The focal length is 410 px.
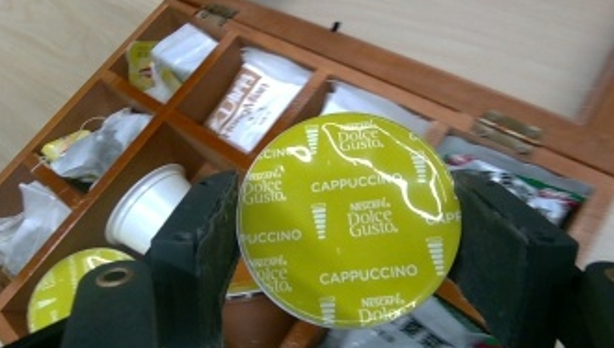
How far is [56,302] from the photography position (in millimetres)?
191

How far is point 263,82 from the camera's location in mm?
225

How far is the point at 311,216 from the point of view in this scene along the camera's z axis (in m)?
0.088

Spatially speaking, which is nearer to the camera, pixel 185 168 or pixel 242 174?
pixel 242 174

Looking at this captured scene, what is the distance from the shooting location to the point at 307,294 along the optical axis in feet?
0.282

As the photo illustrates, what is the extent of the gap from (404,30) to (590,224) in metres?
0.169

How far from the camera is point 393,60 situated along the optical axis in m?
0.197

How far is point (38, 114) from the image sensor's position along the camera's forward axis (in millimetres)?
319

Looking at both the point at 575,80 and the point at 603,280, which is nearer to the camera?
the point at 603,280

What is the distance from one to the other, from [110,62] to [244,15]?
8.6 cm

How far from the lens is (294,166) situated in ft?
0.297

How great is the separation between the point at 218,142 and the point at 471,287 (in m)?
0.140

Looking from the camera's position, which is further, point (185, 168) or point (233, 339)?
point (185, 168)

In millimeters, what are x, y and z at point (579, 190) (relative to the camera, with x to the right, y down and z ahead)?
(102, 6, 150)

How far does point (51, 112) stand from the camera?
1.037 feet

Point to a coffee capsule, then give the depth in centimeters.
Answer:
(347, 218), 8.7 centimeters

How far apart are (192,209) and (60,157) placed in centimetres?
18.2

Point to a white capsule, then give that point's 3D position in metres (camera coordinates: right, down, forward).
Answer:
(149,205), at (-0.076, 0.015, 0.195)

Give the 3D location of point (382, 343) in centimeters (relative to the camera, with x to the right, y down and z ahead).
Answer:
(2.8, 6.3, 15.1)
